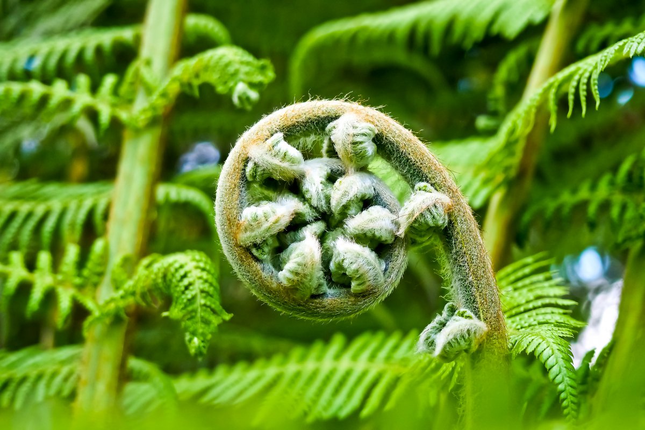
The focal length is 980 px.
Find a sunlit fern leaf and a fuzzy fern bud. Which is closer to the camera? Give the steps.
Sunlit fern leaf: at (318, 378), depth ≈ 55.8 cm
Fuzzy fern bud: at (452, 334), depth ≈ 36.2 cm
Compare the depths: 36.2 < 55.8
Closer to the camera: fuzzy fern bud
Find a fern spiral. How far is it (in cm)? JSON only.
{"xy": [342, 213], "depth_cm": 38.8}
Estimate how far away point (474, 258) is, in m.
0.381
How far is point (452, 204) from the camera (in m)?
0.378
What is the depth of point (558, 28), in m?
0.586
